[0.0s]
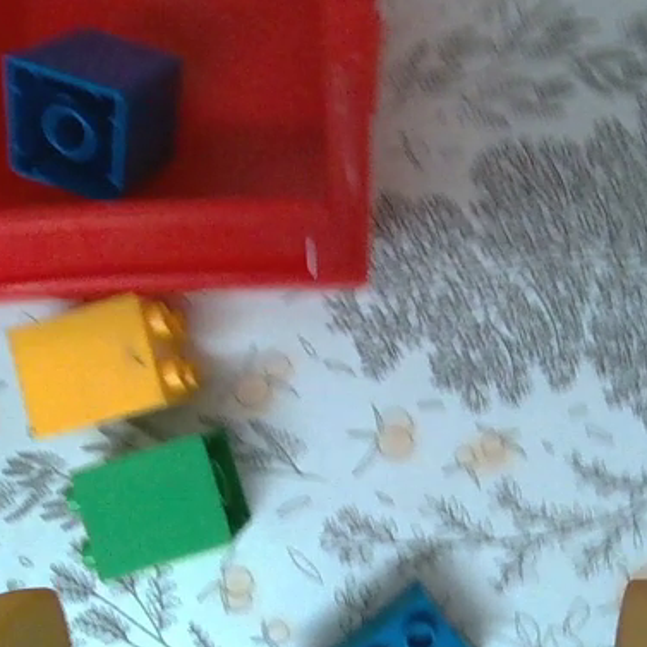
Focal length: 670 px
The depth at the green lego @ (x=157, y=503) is 18.1 cm.
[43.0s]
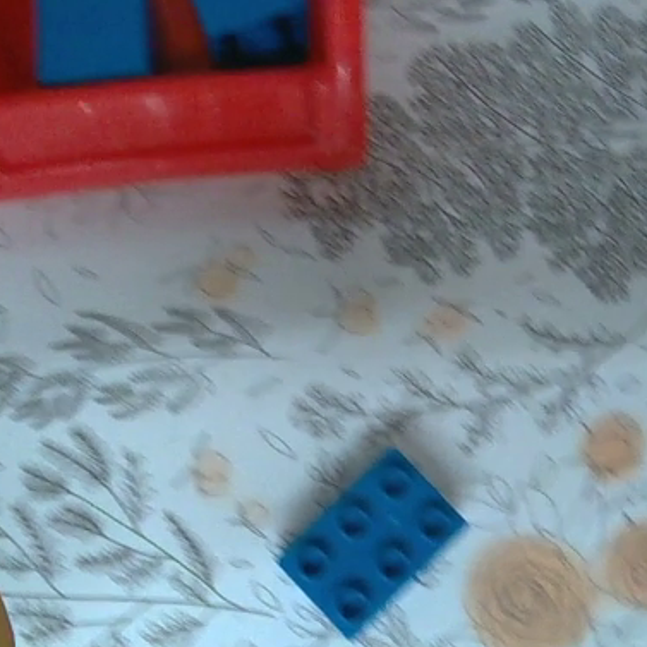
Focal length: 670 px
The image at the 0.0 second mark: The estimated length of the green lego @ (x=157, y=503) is 4.7 cm.
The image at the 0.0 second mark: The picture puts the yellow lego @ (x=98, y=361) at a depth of 18.3 cm.
